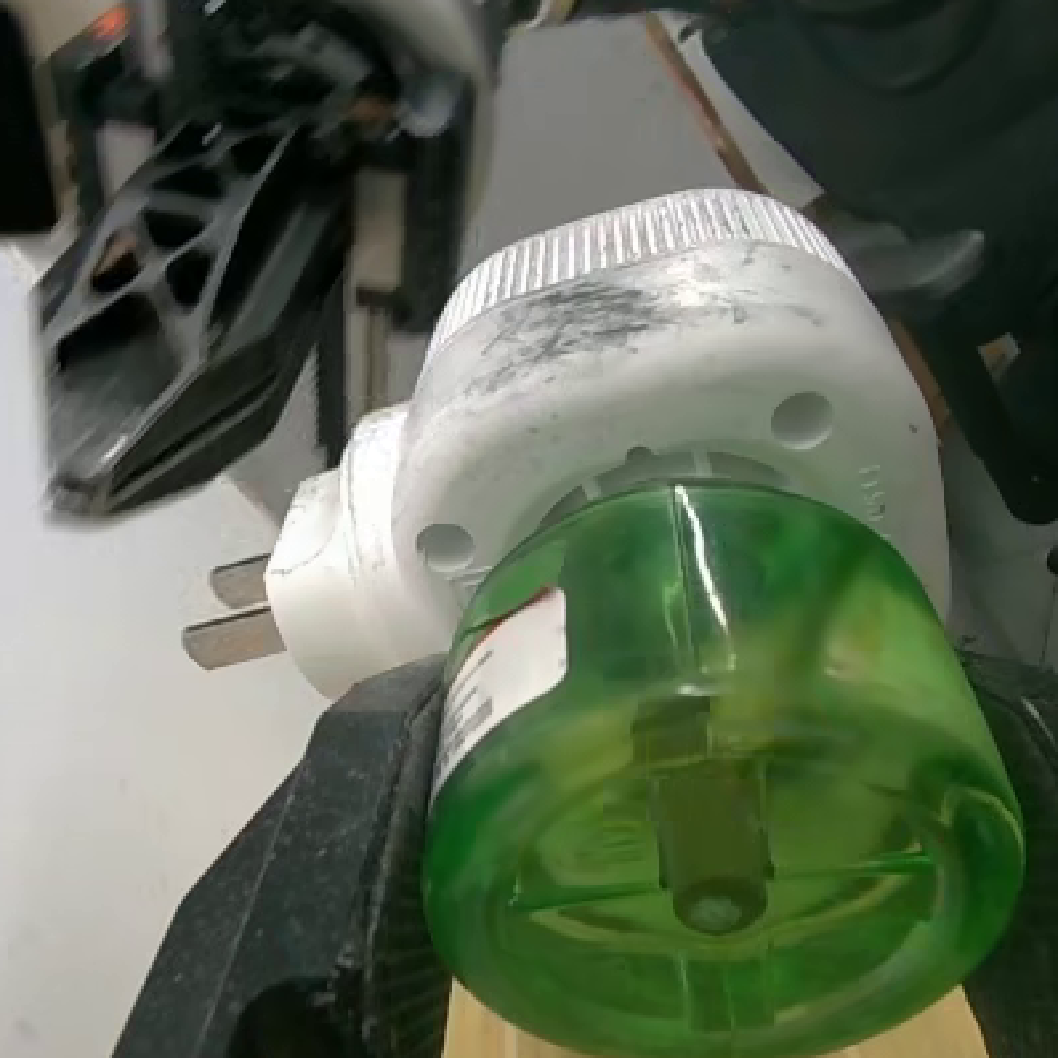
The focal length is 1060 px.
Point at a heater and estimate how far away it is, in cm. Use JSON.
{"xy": [657, 370], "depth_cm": 8.4}
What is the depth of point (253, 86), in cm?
14.9
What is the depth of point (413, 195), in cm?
15.7
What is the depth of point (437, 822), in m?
0.070
